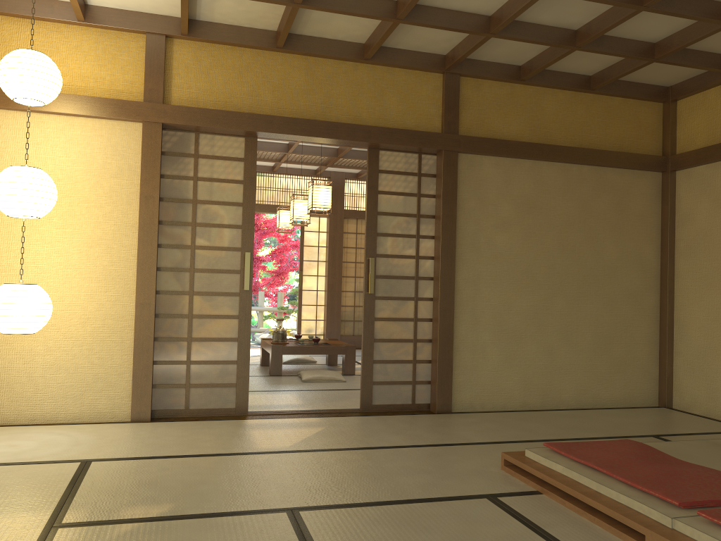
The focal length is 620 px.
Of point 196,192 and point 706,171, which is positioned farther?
point 706,171

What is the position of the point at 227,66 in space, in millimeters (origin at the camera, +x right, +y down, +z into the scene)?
(-1042, -1592, 4876)

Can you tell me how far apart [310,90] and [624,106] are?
3.01 meters

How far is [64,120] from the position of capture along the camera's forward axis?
14.9ft

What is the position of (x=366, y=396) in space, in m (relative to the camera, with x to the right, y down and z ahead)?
(0.05, 1.06, 5.26)

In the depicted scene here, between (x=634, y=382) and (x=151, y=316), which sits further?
(x=634, y=382)

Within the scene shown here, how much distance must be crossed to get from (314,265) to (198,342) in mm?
5763

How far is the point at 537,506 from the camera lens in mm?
3010

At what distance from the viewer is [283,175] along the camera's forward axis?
10372mm

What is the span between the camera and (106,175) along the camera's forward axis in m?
4.62

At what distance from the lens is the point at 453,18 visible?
4.46 meters

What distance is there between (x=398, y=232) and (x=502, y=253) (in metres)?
0.95

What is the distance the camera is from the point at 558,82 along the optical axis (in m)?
5.61

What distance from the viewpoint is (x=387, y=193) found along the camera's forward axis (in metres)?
5.35

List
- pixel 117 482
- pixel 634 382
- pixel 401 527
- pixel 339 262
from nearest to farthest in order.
pixel 401 527 < pixel 117 482 < pixel 634 382 < pixel 339 262

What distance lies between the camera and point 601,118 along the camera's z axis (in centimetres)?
581

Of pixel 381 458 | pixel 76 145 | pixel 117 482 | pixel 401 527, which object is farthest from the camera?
pixel 76 145

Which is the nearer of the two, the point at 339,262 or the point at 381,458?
the point at 381,458

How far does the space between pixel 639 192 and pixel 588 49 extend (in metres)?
1.74

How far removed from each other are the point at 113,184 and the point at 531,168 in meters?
3.51

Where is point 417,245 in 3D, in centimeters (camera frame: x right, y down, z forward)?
(49, -22, 541)

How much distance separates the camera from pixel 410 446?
407cm

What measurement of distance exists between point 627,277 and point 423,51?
9.23 feet
